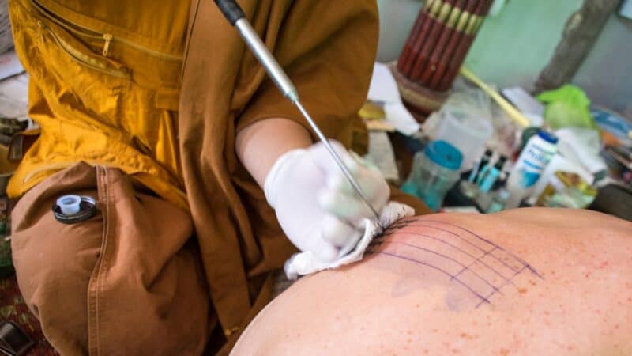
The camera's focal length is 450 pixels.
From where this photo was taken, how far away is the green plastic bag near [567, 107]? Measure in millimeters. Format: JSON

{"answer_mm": 1185}

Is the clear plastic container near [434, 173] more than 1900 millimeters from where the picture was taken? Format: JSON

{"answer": false}

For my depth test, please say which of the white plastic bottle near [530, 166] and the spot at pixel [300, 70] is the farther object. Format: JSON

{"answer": "white plastic bottle near [530, 166]"}

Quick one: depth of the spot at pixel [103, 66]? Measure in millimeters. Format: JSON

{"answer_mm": 540}

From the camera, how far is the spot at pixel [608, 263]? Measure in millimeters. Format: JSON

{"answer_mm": 378}

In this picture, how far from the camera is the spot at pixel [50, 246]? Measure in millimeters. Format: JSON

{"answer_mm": 489}

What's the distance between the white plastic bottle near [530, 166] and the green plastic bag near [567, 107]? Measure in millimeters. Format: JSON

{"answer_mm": 346}

